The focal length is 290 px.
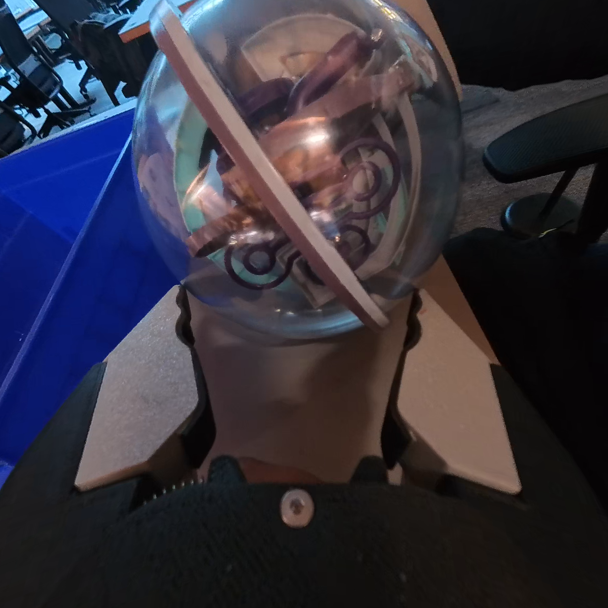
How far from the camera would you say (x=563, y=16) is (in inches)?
9.29

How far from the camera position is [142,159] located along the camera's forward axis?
0.094 metres

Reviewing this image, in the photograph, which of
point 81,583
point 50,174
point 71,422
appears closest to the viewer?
point 81,583

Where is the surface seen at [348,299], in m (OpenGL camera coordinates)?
(0.012, 0.001, -0.079)

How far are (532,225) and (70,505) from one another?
1352mm

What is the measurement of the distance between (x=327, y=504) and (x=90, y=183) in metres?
0.384

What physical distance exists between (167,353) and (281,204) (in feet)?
0.186

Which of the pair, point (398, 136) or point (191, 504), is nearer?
point (191, 504)

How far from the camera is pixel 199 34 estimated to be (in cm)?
8.1

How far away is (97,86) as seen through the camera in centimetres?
370.4

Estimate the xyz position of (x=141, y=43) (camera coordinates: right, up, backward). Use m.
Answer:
(-0.860, 1.376, -1.523)

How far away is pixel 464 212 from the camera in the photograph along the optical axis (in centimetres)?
117.3

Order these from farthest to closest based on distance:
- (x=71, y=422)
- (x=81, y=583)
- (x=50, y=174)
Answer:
(x=50, y=174), (x=71, y=422), (x=81, y=583)

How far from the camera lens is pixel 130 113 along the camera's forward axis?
0.836ft

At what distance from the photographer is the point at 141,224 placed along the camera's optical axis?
219mm

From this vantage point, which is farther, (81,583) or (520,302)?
(520,302)

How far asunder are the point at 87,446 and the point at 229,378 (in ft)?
0.479

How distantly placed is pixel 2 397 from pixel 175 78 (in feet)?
0.446

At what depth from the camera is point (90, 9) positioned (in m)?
1.693

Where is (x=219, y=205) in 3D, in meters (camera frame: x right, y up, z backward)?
(-0.025, 0.028, -0.082)

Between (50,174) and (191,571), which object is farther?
(50,174)

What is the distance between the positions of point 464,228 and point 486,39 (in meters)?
1.006

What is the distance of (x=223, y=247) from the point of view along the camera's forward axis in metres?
0.087
